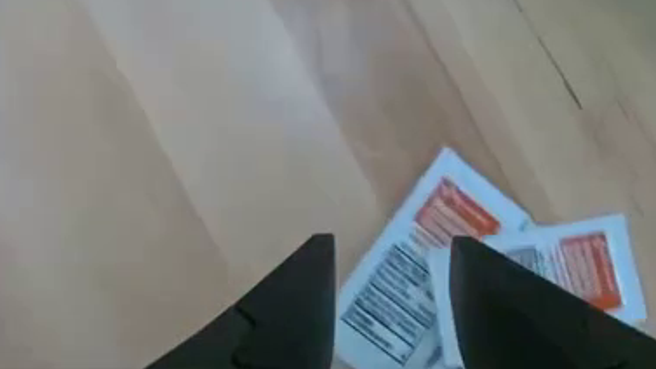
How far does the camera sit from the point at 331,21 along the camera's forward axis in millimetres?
162

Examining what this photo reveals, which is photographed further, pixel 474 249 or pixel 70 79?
pixel 70 79

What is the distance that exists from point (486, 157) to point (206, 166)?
0.080 meters

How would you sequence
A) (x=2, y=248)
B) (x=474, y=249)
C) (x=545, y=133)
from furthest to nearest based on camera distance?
(x=545, y=133)
(x=2, y=248)
(x=474, y=249)

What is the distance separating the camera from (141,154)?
0.154 metres

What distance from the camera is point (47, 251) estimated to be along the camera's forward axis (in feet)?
0.491

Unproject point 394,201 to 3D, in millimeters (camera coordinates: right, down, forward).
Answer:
(19, 5, 162)

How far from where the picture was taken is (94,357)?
0.150 metres

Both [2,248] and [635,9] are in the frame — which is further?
[635,9]

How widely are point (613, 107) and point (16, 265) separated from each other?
17.6 centimetres

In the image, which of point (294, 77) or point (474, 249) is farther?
point (294, 77)

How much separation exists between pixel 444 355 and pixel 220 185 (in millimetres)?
78

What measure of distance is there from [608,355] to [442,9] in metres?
0.126

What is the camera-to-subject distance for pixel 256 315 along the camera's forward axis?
0.074 metres

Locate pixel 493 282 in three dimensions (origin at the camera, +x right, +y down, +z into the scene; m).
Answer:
(0.025, 0.015, 0.085)

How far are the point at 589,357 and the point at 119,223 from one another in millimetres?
123

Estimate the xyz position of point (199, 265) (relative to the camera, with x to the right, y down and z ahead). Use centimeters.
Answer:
(-3.4, 2.2, 15.4)

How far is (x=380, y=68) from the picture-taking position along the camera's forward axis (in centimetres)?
16.3

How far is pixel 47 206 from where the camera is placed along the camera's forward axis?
0.150 metres

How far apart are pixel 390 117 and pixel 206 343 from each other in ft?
0.354

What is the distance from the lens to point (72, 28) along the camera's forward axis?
153mm

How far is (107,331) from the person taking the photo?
5.93 inches

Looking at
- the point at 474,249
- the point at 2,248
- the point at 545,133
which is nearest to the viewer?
the point at 474,249
